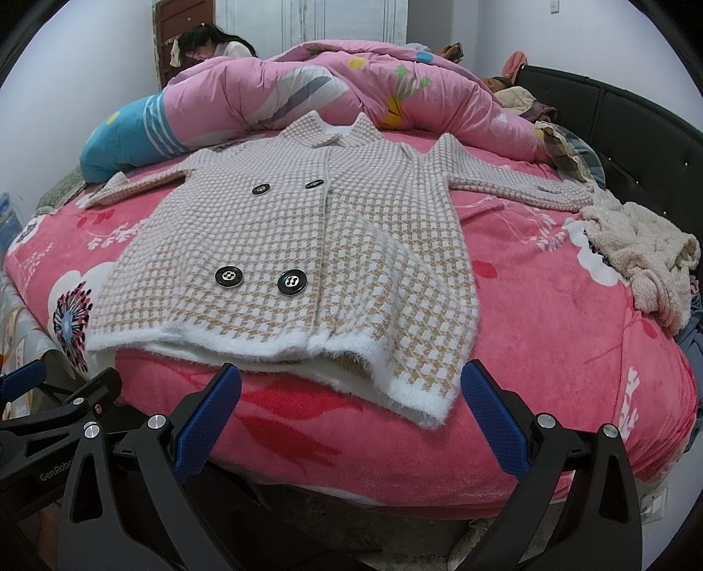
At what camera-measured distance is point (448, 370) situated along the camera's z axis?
0.587 feet

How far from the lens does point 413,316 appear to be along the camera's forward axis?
214mm

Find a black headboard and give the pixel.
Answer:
(615, 118)

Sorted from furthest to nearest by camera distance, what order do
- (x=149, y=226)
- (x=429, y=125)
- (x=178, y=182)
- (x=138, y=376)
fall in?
(x=429, y=125) > (x=178, y=182) > (x=149, y=226) > (x=138, y=376)

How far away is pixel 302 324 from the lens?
207 millimetres

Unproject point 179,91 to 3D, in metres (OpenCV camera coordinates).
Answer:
(-0.477, -0.561, 0.492)

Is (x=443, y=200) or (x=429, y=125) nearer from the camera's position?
(x=443, y=200)

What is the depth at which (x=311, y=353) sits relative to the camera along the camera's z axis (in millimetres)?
179

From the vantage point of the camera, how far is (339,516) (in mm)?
465

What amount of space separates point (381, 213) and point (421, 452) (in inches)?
10.33

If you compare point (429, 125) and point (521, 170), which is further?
point (429, 125)

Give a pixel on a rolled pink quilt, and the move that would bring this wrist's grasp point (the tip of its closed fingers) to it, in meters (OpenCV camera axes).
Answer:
(330, 87), offset (-0.051, -0.588, 0.457)

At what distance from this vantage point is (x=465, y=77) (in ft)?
1.802

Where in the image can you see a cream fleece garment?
[637,246]

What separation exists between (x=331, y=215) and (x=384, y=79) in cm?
56.3

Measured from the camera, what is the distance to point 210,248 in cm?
27.4

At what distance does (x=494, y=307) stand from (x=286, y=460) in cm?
23.7

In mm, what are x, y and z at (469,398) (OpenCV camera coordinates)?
(53, 48, 104)

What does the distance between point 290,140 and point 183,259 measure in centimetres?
43.9

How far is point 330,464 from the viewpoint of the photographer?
17.6 cm

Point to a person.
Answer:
(211, 42)
